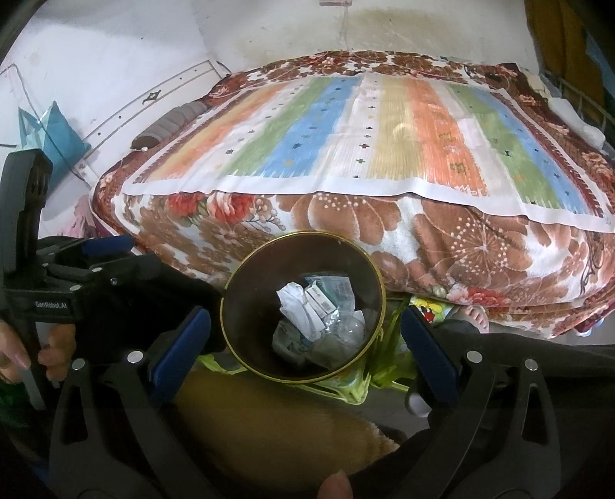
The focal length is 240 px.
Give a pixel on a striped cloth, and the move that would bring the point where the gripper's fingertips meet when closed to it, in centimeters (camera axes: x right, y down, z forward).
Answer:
(346, 134), offset (9.1, -27.7, 35.2)

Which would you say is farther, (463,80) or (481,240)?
(463,80)

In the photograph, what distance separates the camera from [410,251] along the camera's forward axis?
13.35 inches

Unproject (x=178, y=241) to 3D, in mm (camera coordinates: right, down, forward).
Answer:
(-365, -4, 612)

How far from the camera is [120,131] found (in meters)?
0.82

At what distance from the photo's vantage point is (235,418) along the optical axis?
238 millimetres

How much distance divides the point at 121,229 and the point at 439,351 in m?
0.91

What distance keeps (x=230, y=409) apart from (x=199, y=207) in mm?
388

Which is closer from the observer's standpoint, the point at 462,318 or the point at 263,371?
the point at 263,371

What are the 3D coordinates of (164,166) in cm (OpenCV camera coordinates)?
(-43.1, -23.6, 60.7)

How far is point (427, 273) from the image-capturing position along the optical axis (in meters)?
0.36

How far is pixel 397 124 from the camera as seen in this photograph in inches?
18.82

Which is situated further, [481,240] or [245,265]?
[245,265]

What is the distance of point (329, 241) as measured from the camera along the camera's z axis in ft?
1.28

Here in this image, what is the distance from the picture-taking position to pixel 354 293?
1.461 feet

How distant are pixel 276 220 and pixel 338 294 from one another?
199 millimetres

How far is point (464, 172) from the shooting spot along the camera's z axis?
0.34m

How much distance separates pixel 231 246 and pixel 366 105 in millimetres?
535
